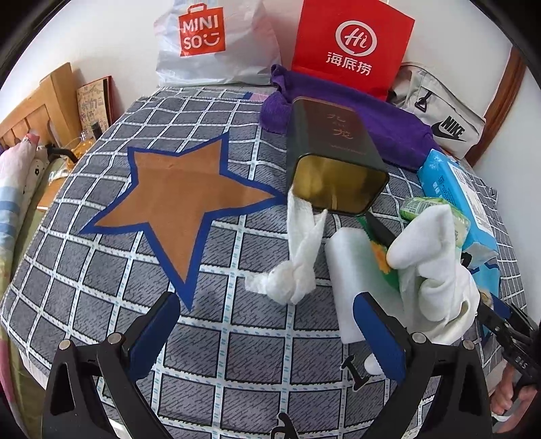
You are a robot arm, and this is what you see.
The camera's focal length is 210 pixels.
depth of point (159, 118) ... 0.242 m
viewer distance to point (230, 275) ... 0.144 m
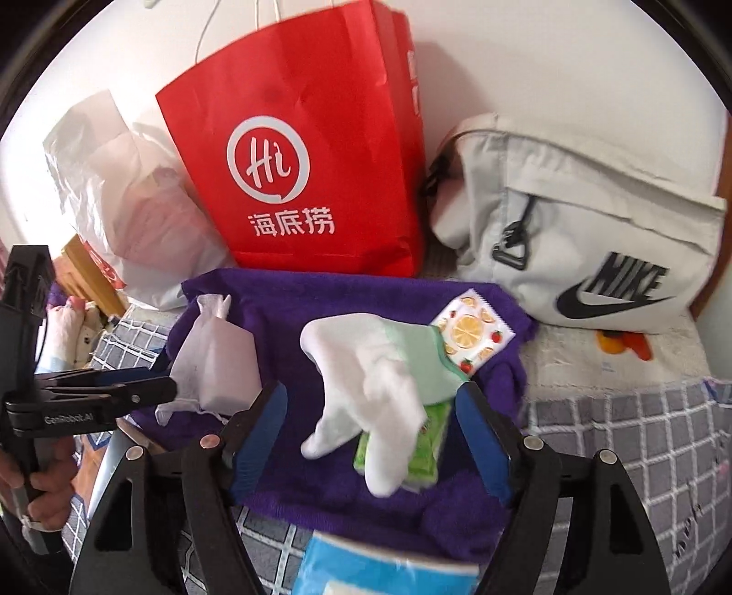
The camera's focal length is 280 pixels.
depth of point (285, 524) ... 0.157 m
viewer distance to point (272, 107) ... 0.164 m
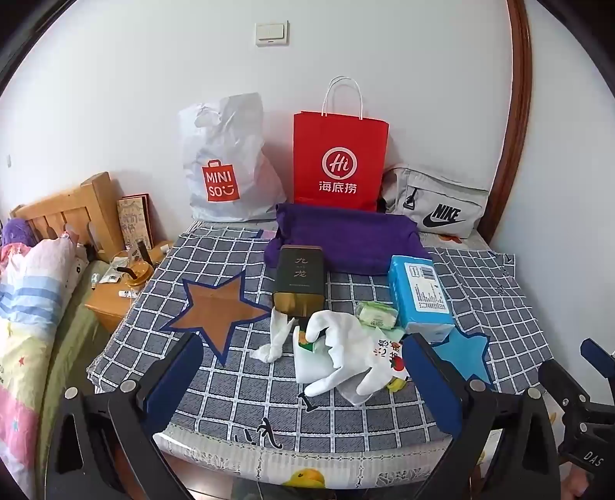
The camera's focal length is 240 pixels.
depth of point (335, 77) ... 0.522 m
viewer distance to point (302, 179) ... 0.596 m
